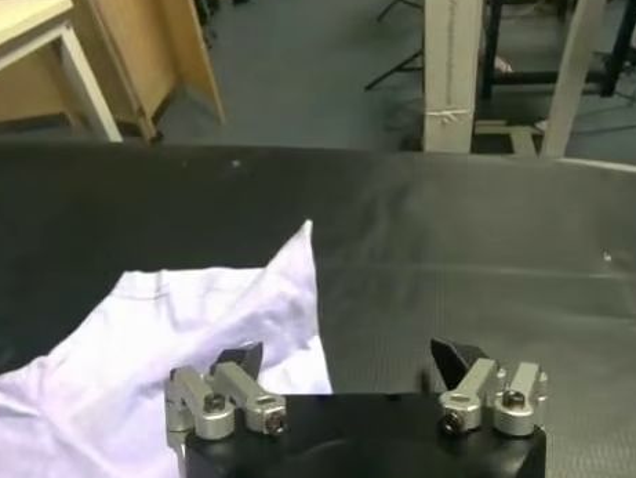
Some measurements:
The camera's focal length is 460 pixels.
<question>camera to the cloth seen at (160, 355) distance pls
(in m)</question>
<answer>Approx. 0.261m.</answer>
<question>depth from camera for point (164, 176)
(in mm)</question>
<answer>Approx. 401mm.</answer>
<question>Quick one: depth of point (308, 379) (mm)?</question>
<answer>Approx. 238mm.</answer>
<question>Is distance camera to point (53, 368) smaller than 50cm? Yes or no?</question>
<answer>Yes.</answer>
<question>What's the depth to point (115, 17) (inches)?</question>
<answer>Approx. 71.3in.</answer>
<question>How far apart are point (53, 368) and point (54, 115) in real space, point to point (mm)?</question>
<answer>Approx. 2478mm.</answer>
